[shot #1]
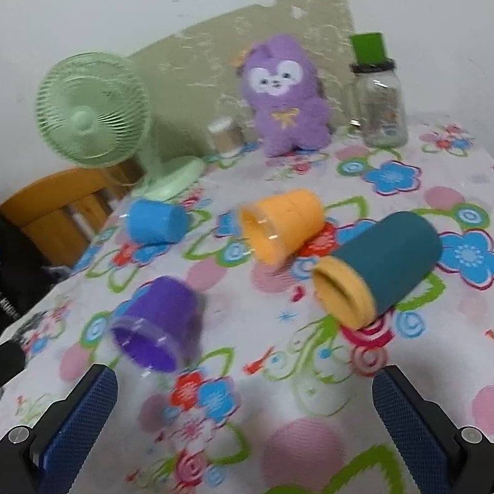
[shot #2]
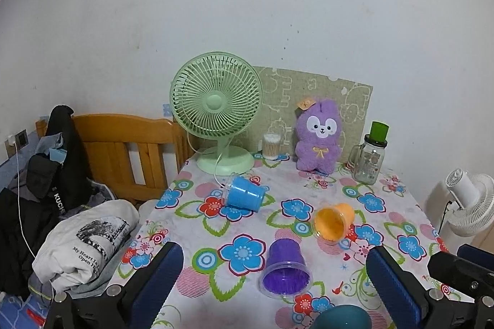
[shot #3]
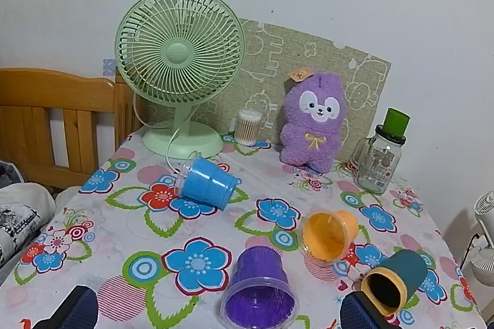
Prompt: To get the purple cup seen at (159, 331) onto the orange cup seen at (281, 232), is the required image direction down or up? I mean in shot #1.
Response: Up

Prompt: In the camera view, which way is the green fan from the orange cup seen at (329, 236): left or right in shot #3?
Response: Left

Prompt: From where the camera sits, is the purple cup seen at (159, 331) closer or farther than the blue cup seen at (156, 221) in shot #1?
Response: Closer

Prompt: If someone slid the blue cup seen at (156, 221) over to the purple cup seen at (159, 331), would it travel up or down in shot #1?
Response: Down

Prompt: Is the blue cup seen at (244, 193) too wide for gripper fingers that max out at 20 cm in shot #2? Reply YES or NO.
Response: NO

